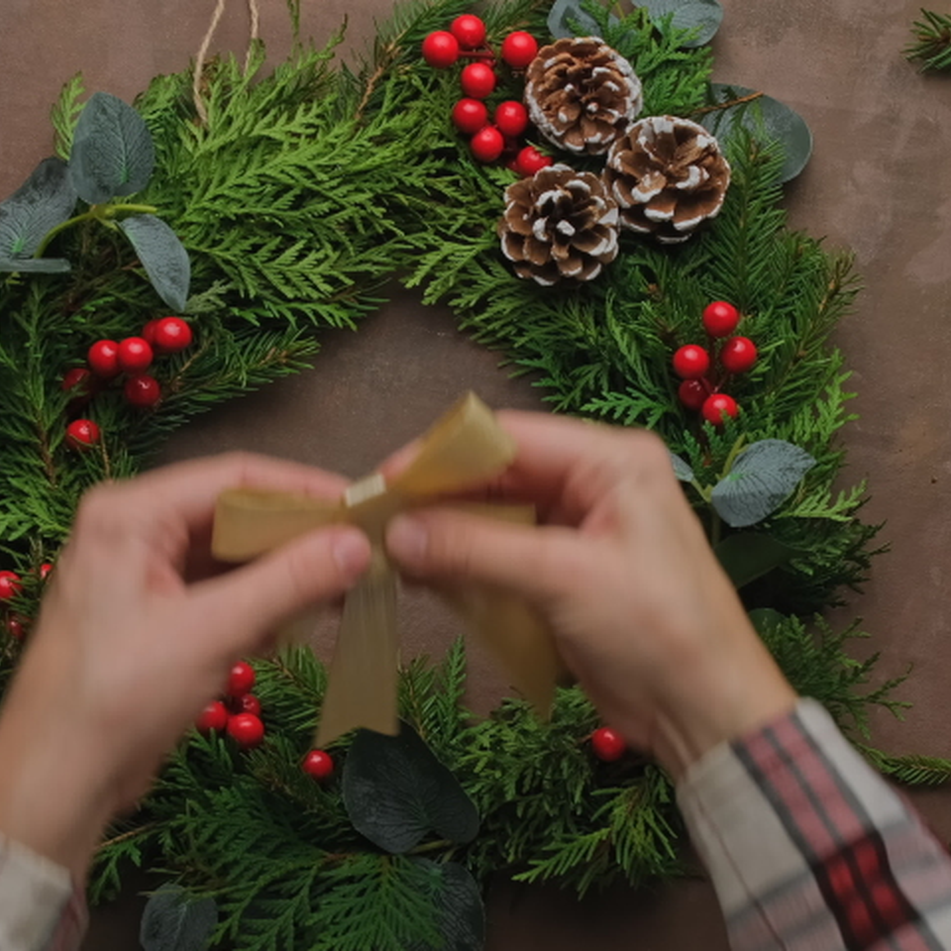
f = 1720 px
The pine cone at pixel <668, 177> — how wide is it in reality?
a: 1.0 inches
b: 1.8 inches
b: 1.8 inches
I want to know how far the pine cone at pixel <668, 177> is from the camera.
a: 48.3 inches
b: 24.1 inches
b: 24.1 inches
